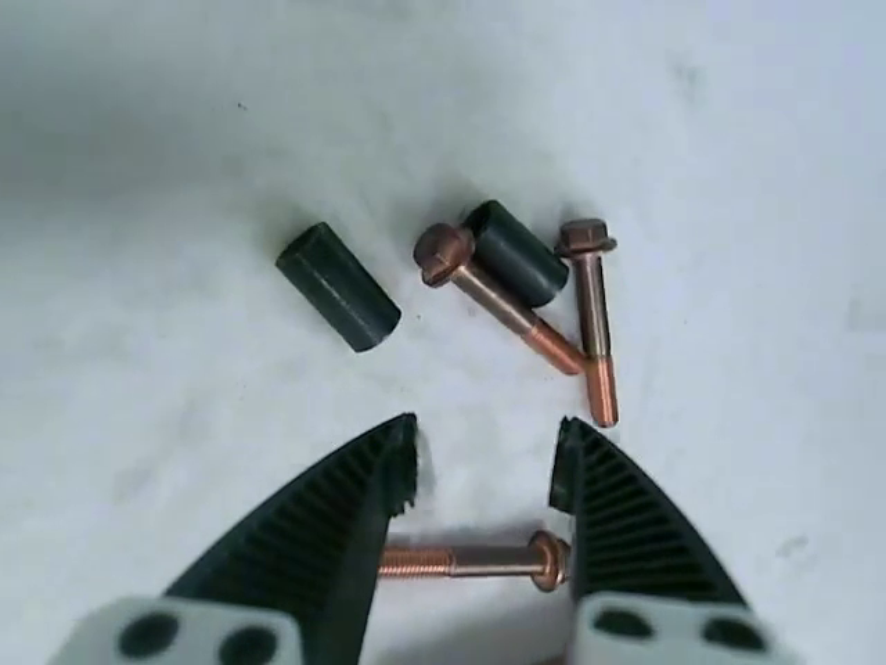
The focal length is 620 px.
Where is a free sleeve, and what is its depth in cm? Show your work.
Pixel: (339, 286)
Opposite edges: (295, 238), (386, 339)
Apparent size = sqrt((386 - 295)^2 + (339 - 238)^2) = 136 px
True size: about 3.7 cm
Distance from the camera = focal length * true size / apparent size = 620 * 3.7 / 136 = 16.9 cm
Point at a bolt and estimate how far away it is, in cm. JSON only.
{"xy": [472, 563], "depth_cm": 21.1}
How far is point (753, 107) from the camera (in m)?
0.249
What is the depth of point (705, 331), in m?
0.261
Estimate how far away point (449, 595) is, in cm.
22.2
